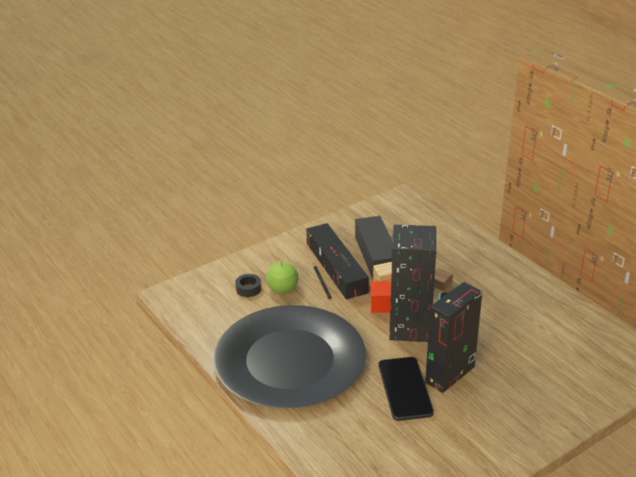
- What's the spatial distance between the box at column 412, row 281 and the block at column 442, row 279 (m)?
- around 0.2 m
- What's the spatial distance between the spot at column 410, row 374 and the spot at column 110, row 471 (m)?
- around 1.2 m
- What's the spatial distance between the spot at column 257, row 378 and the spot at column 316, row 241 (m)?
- around 0.4 m
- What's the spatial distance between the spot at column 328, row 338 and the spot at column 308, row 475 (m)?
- around 0.3 m
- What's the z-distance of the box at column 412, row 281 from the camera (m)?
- around 1.6 m
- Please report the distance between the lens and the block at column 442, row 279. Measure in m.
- around 1.8 m
